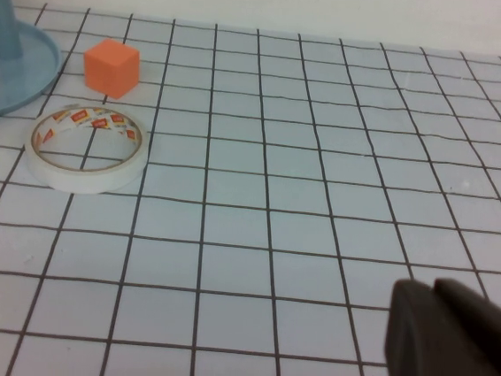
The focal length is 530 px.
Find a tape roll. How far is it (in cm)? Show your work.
Pixel: (65, 179)
Opposite edges: (26, 149), (147, 149)
Span in pixels = 147 − 26 = 121 px
True span ≈ 7.9 cm
Depth = focal length × true span / span in pixels = 530 × 7.9 / 121 = 34.6 cm
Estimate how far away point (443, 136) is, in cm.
44.2
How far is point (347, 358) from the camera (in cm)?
28.3
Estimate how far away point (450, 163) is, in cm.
41.7
